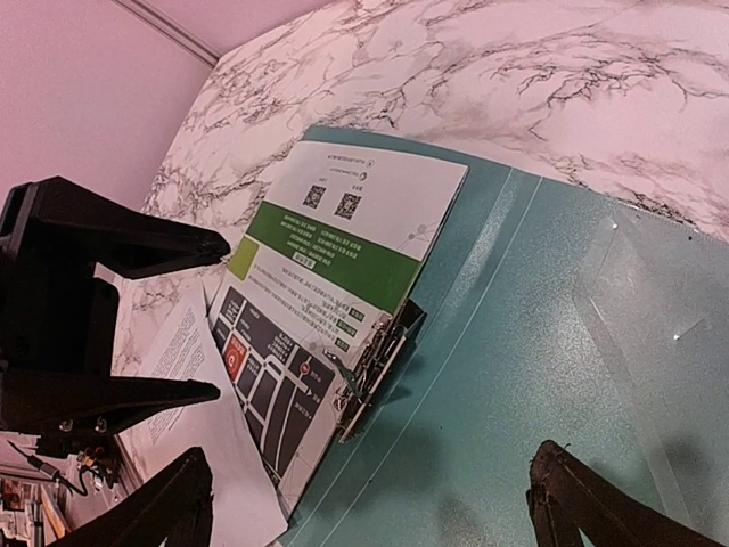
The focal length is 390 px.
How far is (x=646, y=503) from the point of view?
12.5 centimetres

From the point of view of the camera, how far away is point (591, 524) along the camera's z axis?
0.060 meters

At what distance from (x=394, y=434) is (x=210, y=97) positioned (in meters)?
0.676

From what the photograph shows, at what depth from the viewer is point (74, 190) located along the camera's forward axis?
4.56 inches

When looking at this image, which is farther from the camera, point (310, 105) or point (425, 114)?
point (310, 105)

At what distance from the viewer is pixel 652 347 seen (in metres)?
0.149

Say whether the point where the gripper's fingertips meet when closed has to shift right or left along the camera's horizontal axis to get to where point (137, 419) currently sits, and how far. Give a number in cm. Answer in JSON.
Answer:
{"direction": "left", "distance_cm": 9.5}

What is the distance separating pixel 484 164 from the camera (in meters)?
0.239

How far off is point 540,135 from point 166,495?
25.8 centimetres

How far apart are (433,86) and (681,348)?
0.261m

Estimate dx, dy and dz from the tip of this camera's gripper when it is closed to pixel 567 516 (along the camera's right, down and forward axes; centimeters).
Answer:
(4.8, 0.8, -1.9)

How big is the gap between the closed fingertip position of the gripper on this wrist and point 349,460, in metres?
0.152

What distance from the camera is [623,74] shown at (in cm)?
19.4

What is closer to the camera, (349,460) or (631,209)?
(631,209)

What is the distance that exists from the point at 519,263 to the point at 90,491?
31.34 inches

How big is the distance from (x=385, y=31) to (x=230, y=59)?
1.450ft

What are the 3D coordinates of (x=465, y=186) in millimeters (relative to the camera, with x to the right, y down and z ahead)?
(64, -56, 244)

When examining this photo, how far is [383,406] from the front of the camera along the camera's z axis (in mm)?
228

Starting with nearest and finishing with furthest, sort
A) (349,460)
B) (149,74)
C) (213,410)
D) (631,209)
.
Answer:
1. (631,209)
2. (349,460)
3. (213,410)
4. (149,74)

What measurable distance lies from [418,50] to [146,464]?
547 mm

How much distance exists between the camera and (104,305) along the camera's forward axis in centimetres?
15.5

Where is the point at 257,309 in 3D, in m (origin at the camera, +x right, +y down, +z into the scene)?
(-0.095, 0.033, 0.329)

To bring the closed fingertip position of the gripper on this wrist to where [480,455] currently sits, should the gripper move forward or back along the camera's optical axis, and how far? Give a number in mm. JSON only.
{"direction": "forward", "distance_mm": 90}

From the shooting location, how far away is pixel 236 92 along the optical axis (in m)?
0.560

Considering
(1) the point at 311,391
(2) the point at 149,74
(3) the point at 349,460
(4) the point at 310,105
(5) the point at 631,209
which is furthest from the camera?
(2) the point at 149,74

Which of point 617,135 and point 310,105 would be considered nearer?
point 617,135

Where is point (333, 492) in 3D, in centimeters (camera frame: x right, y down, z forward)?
(-2.2, 14.5, 22.6)
